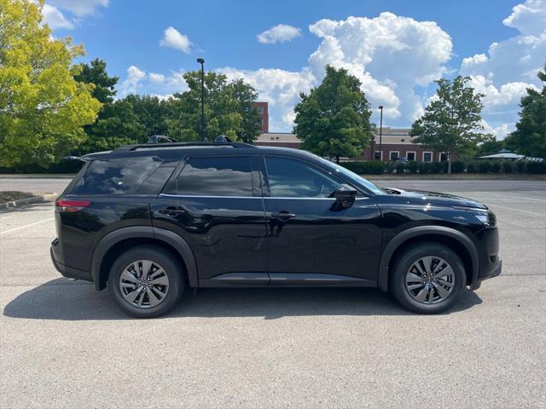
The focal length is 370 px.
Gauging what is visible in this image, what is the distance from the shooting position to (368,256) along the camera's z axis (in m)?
3.87

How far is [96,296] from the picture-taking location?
4.60m

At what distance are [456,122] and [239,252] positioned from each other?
111 feet

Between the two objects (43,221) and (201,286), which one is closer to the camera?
(201,286)

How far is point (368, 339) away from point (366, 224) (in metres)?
1.12

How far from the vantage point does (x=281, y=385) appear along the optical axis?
2742 mm

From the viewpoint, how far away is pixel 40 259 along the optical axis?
6.21 meters

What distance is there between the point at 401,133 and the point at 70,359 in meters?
73.1

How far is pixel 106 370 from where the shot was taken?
2.97m

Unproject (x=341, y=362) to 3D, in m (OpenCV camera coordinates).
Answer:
(0.56, 1.29, 3.04)

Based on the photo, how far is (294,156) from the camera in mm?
4039

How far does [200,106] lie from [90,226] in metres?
29.7

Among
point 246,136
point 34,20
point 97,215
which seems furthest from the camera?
point 246,136

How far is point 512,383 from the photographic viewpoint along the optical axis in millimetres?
2721

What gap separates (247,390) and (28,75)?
13.8 meters

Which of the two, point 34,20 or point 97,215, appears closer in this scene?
point 97,215

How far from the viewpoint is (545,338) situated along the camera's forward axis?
3.39 meters

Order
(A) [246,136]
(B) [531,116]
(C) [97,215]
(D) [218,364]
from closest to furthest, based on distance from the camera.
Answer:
1. (D) [218,364]
2. (C) [97,215]
3. (B) [531,116]
4. (A) [246,136]

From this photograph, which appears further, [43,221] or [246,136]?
[246,136]

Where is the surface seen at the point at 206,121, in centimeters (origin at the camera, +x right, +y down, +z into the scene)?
(-558, -693, 3103)

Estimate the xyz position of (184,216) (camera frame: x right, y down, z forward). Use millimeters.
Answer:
(-913, 128, 3850)

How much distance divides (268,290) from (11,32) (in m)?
13.3

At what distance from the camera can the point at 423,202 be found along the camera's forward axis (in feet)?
13.0
